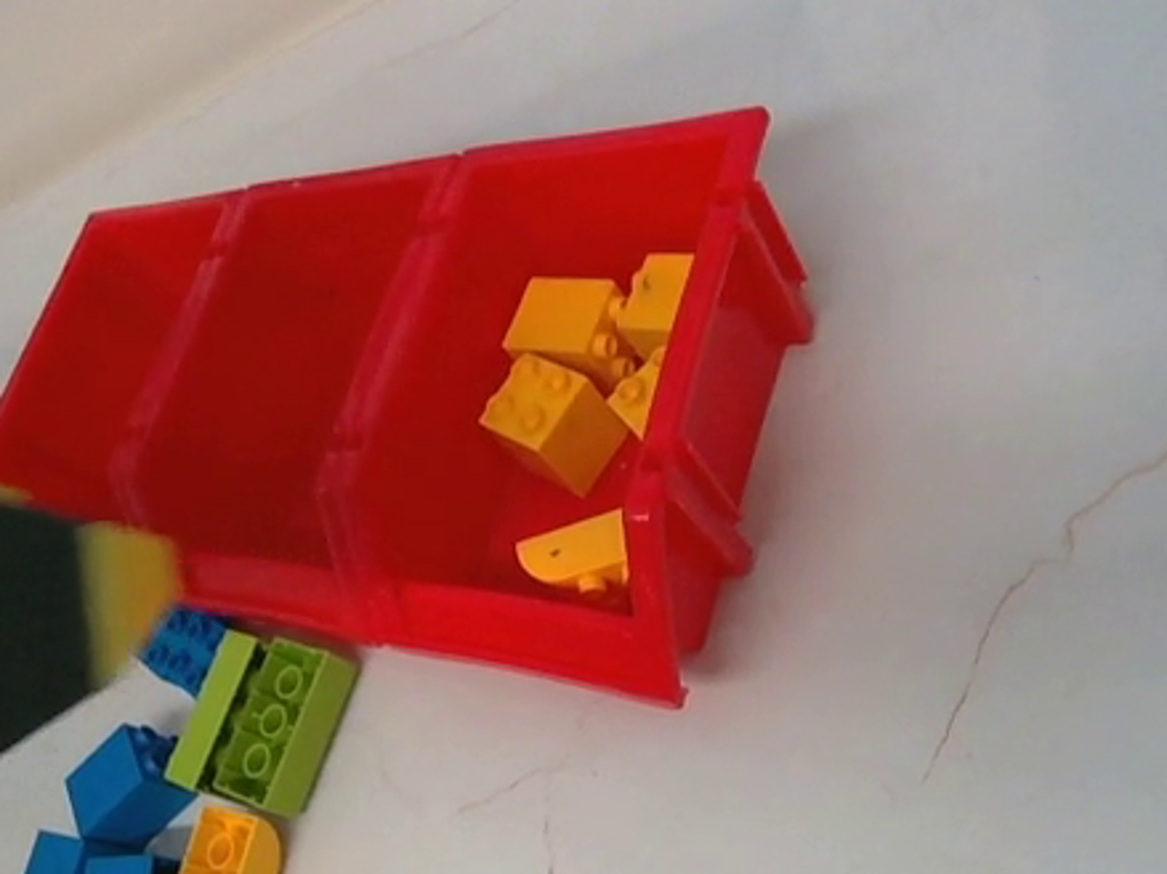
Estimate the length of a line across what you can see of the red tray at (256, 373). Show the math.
True size ~ 18.2 cm
Edges: (346, 639), (440, 157)
Size in the image = sqrt((440 - 346)**2 + (639 - 157)**2) = 491 px
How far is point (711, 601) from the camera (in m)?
0.345
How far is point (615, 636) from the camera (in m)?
0.314
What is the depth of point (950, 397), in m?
0.336
